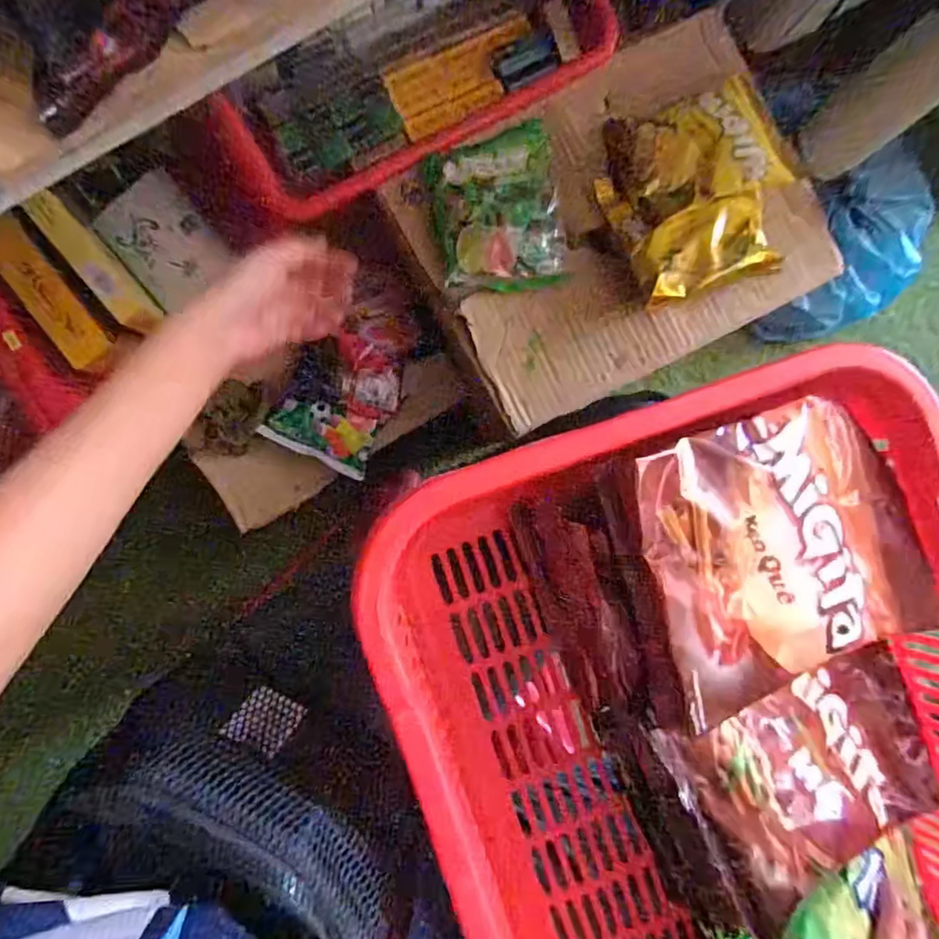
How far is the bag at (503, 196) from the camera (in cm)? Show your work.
Edges: (482, 140), (510, 291)
Actual span: about 15.5 cm
Span in the image = sqrt((510 - 482)^2 + (291 - 140)^2) = 154 px
Focal length: about 580 px
Depth = focal length * actual span / span in the image = 580 * 15.5 / 154 = 58.4 cm
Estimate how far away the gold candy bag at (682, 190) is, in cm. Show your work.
Edges: (604, 226), (790, 162)
Actual span: about 19.3 cm
Span in the image = sqrt((790 - 604)^2 + (226 - 162)^2) = 197 px
Depth = focal length * actual span / span in the image = 580 * 19.3 / 197 = 56.8 cm
